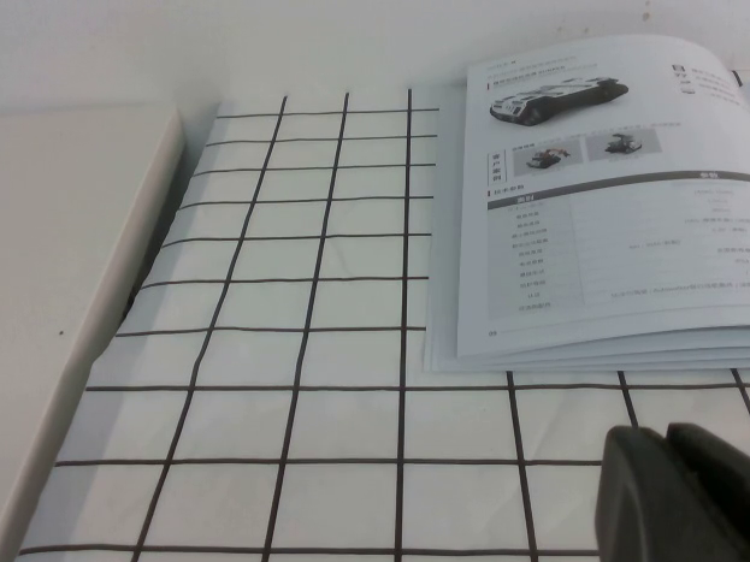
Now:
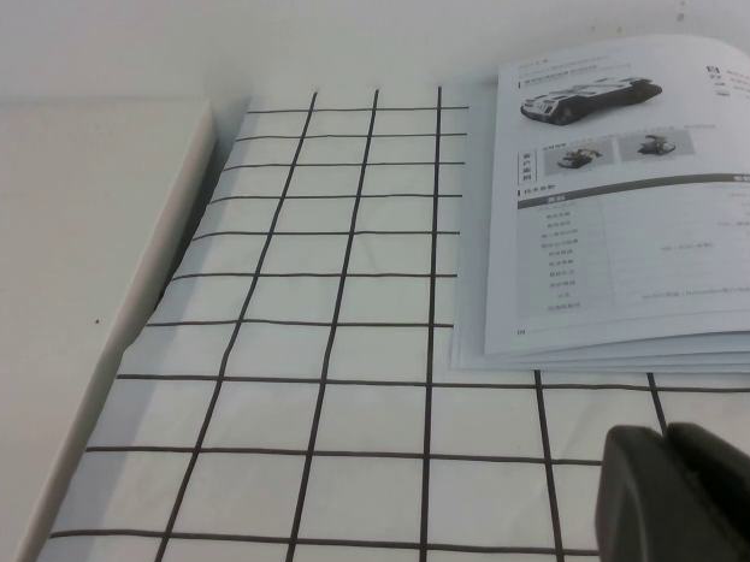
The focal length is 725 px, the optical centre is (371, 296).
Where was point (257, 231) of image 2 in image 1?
[227, 237]
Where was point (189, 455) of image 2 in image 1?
[160, 467]
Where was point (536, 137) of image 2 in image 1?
[505, 138]
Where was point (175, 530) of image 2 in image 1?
[146, 543]
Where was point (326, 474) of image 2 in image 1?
[300, 482]
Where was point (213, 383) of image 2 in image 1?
[184, 393]
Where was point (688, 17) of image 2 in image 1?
[653, 16]
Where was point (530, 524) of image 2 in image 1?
[503, 525]
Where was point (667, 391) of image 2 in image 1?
[638, 389]
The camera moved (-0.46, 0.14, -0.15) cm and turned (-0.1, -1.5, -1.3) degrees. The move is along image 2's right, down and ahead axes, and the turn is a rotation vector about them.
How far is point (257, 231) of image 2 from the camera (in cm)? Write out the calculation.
Match in image 1: (227, 237)
Lens distortion: small
Without the rotation = (227, 237) rotated by (0.1, 1.5, 1.3) degrees = (248, 233)
Shift in x = 248 - 257 = -9 px, too small to triangulate
Depth: about 44.9 cm
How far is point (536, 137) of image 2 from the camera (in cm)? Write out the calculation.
Match in image 1: (505, 138)
Lens distortion: small
Without the rotation = (505, 138) rotated by (0.1, 1.5, 1.3) degrees = (528, 139)
Shift in x = 528 - 536 = -8 px, too small to triangulate
Depth: about 46.4 cm
